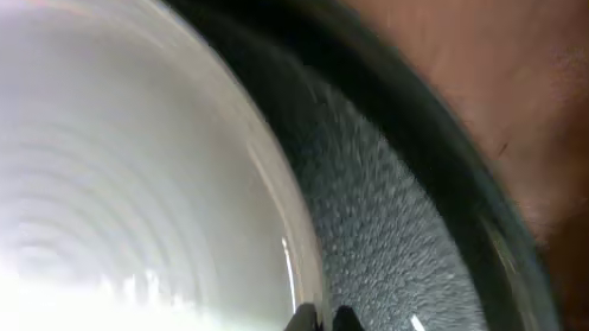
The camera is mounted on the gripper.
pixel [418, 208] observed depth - 116 millimeters
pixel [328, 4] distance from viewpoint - 116 millimeters
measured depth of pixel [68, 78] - 122 millimeters
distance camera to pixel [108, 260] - 125 millimeters
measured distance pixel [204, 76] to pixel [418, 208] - 78 millimeters
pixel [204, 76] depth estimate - 121 millimeters
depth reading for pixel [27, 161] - 125 millimeters
